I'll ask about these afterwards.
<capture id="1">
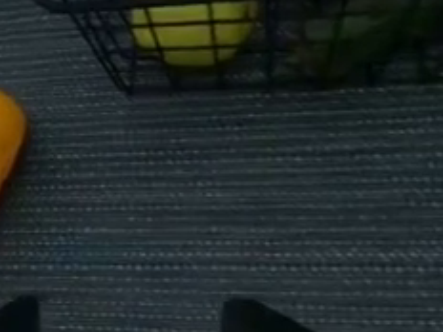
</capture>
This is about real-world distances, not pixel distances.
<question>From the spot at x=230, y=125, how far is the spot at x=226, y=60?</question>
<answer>approximately 4.4 cm</answer>
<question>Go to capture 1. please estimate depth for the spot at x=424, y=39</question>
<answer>approximately 39.0 cm</answer>
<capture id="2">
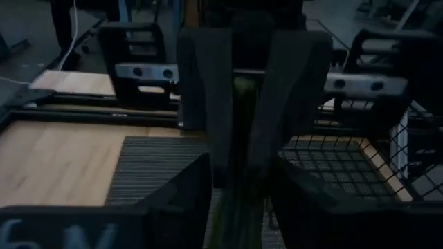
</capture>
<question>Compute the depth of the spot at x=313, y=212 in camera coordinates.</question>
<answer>approximately 6.7 cm</answer>
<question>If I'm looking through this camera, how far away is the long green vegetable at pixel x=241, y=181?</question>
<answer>approximately 9.3 cm</answer>
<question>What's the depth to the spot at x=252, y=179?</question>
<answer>approximately 9.4 cm</answer>
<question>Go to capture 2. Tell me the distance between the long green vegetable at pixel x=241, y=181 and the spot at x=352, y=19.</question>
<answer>approximately 529.8 cm</answer>
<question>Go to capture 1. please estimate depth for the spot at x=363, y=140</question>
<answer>approximately 37.9 cm</answer>
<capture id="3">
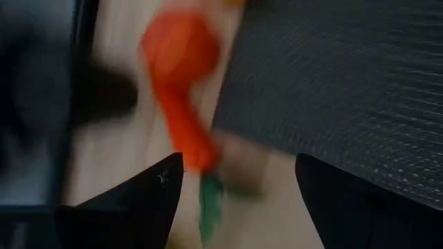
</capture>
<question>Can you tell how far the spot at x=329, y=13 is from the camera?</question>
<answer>approximately 19.7 cm</answer>
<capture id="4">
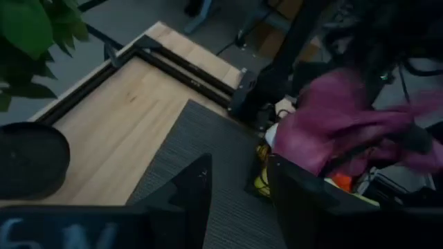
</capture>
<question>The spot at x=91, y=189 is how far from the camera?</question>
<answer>approximately 42.6 cm</answer>
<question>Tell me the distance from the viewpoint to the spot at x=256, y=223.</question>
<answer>approximately 51.5 cm</answer>
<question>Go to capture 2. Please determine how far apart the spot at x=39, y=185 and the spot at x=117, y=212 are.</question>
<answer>approximately 39.6 cm</answer>
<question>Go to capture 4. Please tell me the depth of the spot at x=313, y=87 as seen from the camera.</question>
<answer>approximately 25.3 cm</answer>
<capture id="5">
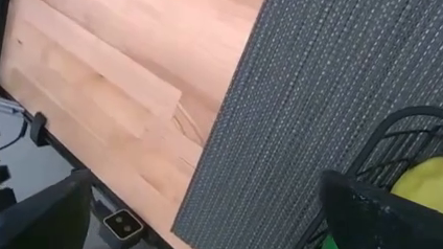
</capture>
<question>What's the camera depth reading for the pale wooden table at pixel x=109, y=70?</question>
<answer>approximately 46.6 cm</answer>
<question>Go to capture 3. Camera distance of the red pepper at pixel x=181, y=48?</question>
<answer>approximately 19.1 cm</answer>
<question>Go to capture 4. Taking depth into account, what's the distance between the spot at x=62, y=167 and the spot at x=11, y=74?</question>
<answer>approximately 22.1 cm</answer>
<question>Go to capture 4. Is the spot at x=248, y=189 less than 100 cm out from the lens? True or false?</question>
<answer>true</answer>
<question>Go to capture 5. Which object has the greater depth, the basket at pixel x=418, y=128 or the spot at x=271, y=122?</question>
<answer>the spot at x=271, y=122</answer>
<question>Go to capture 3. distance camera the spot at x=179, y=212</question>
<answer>approximately 26.5 cm</answer>
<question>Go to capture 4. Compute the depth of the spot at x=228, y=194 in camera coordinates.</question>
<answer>approximately 52.8 cm</answer>
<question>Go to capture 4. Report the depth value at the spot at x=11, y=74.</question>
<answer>approximately 17.3 cm</answer>
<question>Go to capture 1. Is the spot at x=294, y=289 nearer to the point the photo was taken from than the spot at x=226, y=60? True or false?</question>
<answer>true</answer>
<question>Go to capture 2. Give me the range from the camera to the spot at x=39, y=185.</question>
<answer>approximately 32.7 cm</answer>
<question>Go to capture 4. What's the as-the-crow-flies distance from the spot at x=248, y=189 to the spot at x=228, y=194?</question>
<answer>approximately 5.7 cm</answer>
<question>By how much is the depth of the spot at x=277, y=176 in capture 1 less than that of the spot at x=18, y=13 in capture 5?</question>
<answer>18.8 cm</answer>
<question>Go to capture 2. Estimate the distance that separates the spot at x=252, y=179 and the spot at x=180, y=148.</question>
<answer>approximately 33.3 cm</answer>
